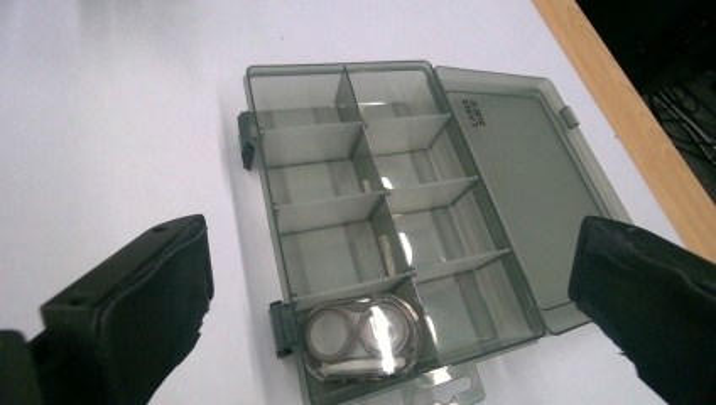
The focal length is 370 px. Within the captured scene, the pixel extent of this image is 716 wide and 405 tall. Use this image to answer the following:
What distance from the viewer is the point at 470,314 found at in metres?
0.232

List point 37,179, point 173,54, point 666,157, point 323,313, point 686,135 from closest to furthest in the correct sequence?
point 323,313
point 37,179
point 173,54
point 666,157
point 686,135

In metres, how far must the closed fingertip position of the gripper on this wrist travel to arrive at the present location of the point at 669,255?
0.067

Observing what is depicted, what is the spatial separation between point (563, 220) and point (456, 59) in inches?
6.70

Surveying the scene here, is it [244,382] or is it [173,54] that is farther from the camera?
[173,54]

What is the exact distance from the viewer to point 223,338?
0.197 meters

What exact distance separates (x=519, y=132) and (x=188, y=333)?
0.291 m

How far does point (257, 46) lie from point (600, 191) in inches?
11.71

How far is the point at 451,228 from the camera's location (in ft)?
0.839

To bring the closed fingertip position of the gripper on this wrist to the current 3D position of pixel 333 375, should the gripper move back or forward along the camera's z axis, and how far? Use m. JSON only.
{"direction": "forward", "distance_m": 0.062}

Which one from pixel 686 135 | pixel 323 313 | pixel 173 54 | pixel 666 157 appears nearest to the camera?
pixel 323 313

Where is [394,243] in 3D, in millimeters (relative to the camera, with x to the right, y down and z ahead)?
(21, 24, 208)

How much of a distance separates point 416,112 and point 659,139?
275 millimetres

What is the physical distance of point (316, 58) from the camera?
0.984 feet

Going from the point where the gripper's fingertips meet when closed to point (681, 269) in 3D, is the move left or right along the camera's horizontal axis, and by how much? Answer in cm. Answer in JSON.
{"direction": "right", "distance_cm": 4.7}

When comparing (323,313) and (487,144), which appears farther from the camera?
(487,144)

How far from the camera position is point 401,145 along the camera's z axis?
265 mm

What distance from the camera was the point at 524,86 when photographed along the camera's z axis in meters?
0.315

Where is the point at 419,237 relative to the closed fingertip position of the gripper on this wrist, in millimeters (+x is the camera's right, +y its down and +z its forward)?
(33, 17, 136)

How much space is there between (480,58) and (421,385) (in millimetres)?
295

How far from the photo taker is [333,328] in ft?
0.601

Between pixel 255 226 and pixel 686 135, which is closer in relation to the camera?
pixel 255 226

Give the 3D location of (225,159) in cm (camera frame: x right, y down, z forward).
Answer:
(-8.7, -2.8, 24.3)

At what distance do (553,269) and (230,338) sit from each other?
0.214m

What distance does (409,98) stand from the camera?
0.290 meters

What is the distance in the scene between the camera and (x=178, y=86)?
0.848 ft

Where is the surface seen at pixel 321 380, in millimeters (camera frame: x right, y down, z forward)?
(-17, 86, 177)
